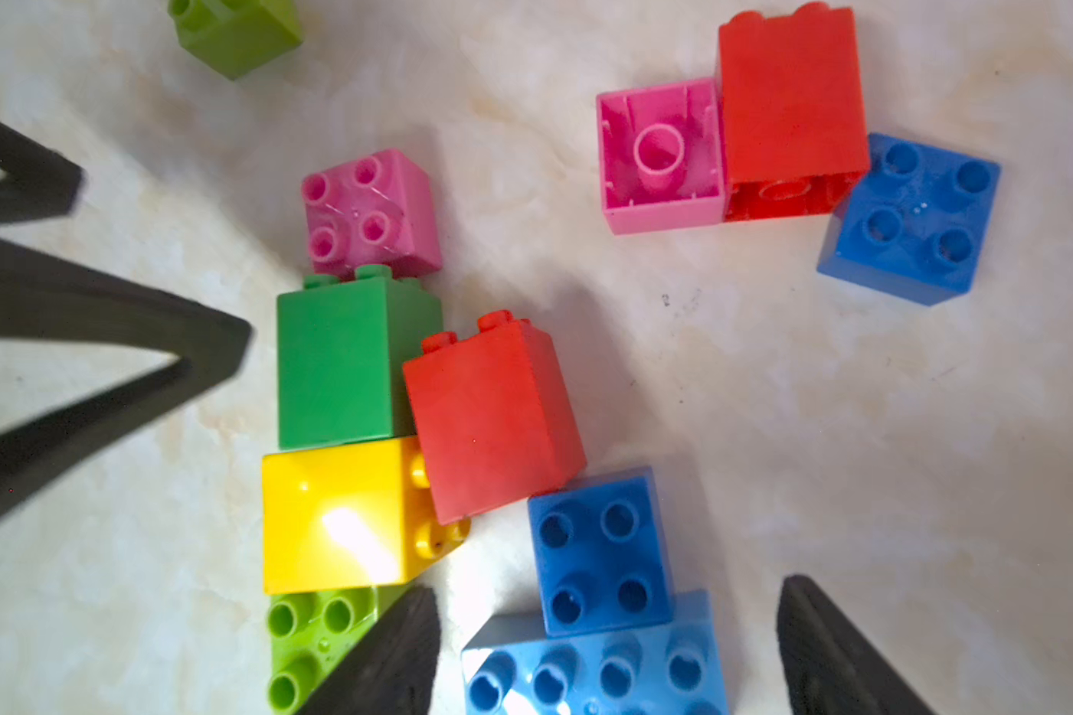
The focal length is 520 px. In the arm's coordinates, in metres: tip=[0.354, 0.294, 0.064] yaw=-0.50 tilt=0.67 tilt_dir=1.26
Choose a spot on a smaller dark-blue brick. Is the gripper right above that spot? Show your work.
Smaller dark-blue brick: pixel (600, 553)
Going straight down, the gripper lands at: (630, 565)
Offset right in the picture: about -0.008 m
Offset up in the picture: about 0.002 m
Picture right, in the arm's axes = (cos(yaw), sin(yaw)) = (cos(-0.50), sin(-0.50)) = (0.878, -0.479)
Picture up, in the arm's axes = (-sin(yaw), cos(yaw)) = (0.479, 0.878)
Move = offset right * picture right + offset up * picture up = -0.008 * (0.878, -0.479) + 0.002 * (0.479, 0.878) = (-0.006, 0.006) m
Goal = tip + move = (0.354, 0.294) + (-0.006, 0.006) = (0.348, 0.300) m
Length of the move = sqrt((-0.006)^2 + 0.006^2) = 0.008 m
Lined up (within 0.02 m)? 0.008 < 0.02, so yes
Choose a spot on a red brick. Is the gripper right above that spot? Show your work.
Red brick: pixel (491, 418)
Going straight down, the gripper lands at: (630, 565)
Offset right in the picture: about -0.034 m
Offset up in the picture: about 0.033 m
Picture right, in the arm's axes = (cos(yaw), sin(yaw)) = (cos(-0.50), sin(-0.50)) = (0.878, -0.479)
Picture up, in the arm's axes = (-sin(yaw), cos(yaw)) = (0.479, 0.878)
Move = offset right * picture right + offset up * picture up = -0.034 * (0.878, -0.479) + 0.033 * (0.479, 0.878) = (-0.014, 0.045) m
Goal = tip + move = (0.354, 0.294) + (-0.014, 0.045) = (0.340, 0.339) m
Length of the move = sqrt((-0.014)^2 + 0.045^2) = 0.047 m
Lined up (within 0.02 m)? 0.047 >= 0.02, so no
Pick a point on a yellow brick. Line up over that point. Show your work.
Yellow brick: pixel (338, 514)
Going straight down, the gripper lands at: (630, 565)
Offset right in the picture: about -0.074 m
Offset up in the picture: about 0.010 m
Picture right, in the arm's axes = (cos(yaw), sin(yaw)) = (cos(-0.50), sin(-0.50)) = (0.878, -0.479)
Picture up, in the arm's axes = (-sin(yaw), cos(yaw)) = (0.479, 0.878)
Move = offset right * picture right + offset up * picture up = -0.074 * (0.878, -0.479) + 0.010 * (0.479, 0.878) = (-0.060, 0.044) m
Goal = tip + move = (0.354, 0.294) + (-0.060, 0.044) = (0.294, 0.338) m
Length of the move = sqrt((-0.060)^2 + 0.044^2) = 0.074 m
Lined up to begin with (within 0.02 m)? 0.074 >= 0.02, so no
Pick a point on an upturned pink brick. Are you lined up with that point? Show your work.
Upturned pink brick: pixel (660, 156)
Going straight down, the gripper lands at: (630, 565)
Offset right in the picture: about 0.008 m
Offset up in the picture: about 0.101 m
Picture right, in the arm's axes = (cos(yaw), sin(yaw)) = (cos(-0.50), sin(-0.50)) = (0.878, -0.479)
Picture up, in the arm's axes = (-sin(yaw), cos(yaw)) = (0.479, 0.878)
Move = offset right * picture right + offset up * picture up = 0.008 * (0.878, -0.479) + 0.101 * (0.479, 0.878) = (0.055, 0.085) m
Goal = tip + move = (0.354, 0.294) + (0.055, 0.085) = (0.409, 0.379) m
Length of the move = sqrt(0.055^2 + 0.085^2) = 0.101 m
Lined up (within 0.02 m)? 0.101 >= 0.02, so no
